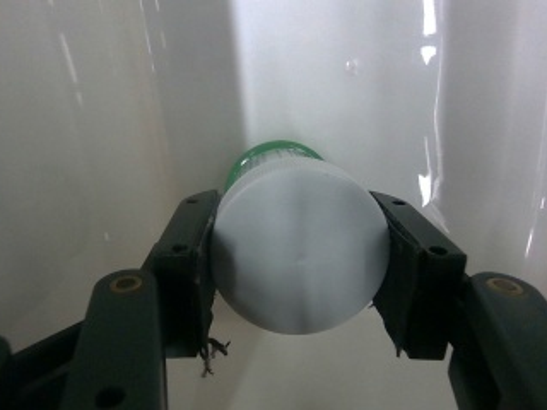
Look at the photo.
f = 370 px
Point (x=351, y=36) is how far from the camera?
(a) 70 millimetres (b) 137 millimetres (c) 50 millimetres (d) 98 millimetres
(b) 137 millimetres
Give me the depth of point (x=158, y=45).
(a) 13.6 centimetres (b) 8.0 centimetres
(a) 13.6 centimetres
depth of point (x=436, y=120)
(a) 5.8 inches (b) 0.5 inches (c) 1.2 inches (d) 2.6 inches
(a) 5.8 inches
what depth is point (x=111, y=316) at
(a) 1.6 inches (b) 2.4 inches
(b) 2.4 inches
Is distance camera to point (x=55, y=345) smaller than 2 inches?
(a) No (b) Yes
(a) No
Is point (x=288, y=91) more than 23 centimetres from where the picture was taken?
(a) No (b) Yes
(a) No
